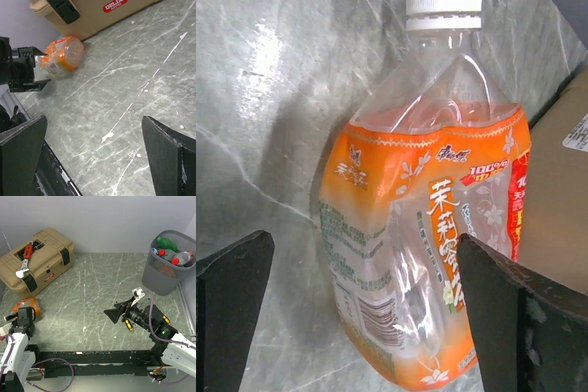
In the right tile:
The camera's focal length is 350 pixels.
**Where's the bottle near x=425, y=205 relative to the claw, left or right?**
right

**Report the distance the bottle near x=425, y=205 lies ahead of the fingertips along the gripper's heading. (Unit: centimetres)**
2.3

